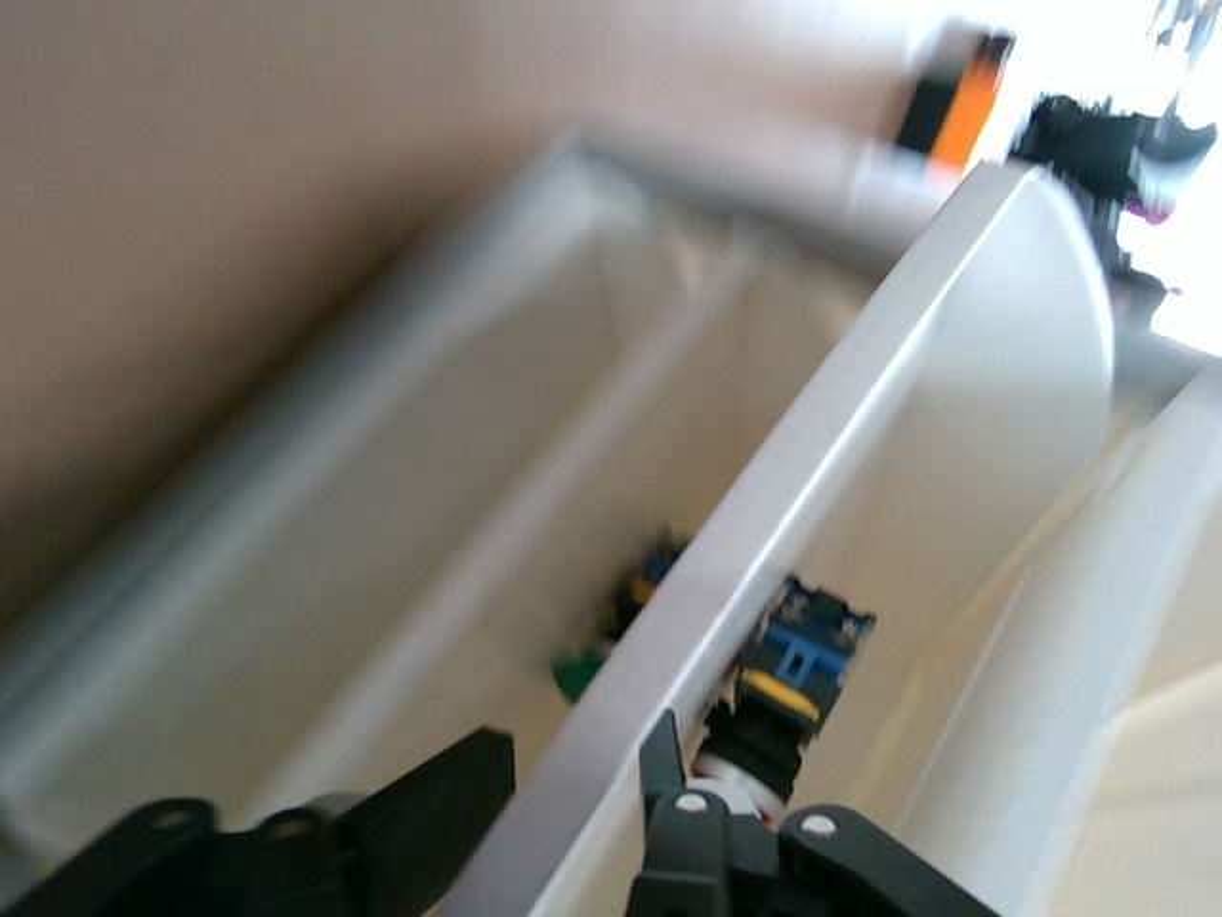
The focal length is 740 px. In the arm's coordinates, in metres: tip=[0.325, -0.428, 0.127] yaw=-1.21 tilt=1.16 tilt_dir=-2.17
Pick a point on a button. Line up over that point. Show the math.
Button: at (793, 660)
Going straight down, the gripper lands at: (201, 452)
Offset right in the picture ≈ 0.050 m
Offset up in the picture ≈ -0.008 m
Picture right, in the arm's axes = (cos(yaw), sin(yaw)) = (cos(-1.21), sin(-1.21)) = (0.353, -0.936)
Picture up, in the arm's axes = (-sin(yaw), cos(yaw)) = (0.936, 0.353)
Move = offset right × picture right + offset up × picture up = 0.050 × (0.353, -0.936) + (-0.008) × (0.936, 0.353) = (0.010, -0.050) m
Target = tip + move = (0.325, -0.428) + (0.010, -0.050) = (0.335, -0.478) m
Length of the move = √(0.010² + (-0.050)²) = 0.051 m
Lined up to begin with (within 0.02 m)? 0.051 ≥ 0.02, so no
